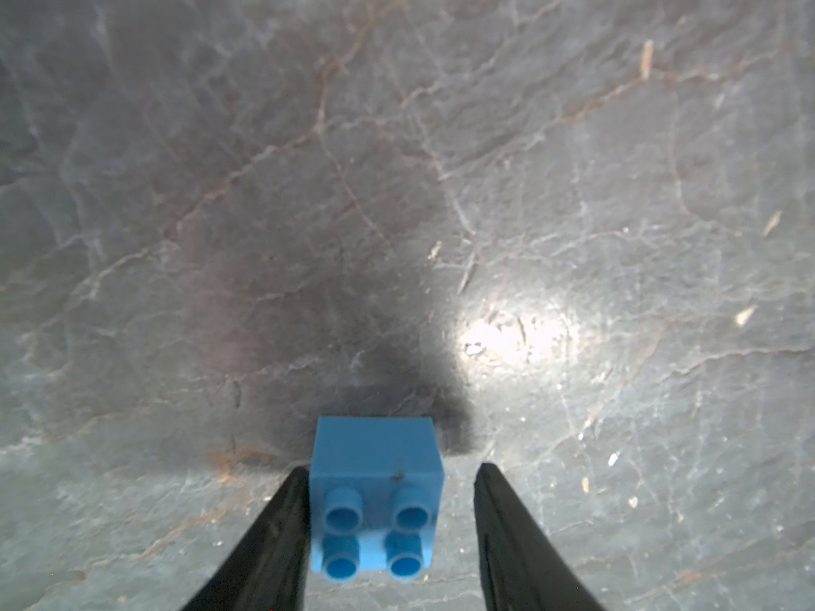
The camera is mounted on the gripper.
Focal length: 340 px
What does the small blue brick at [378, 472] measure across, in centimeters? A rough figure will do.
around 3 cm

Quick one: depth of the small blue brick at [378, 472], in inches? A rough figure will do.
around 3 in

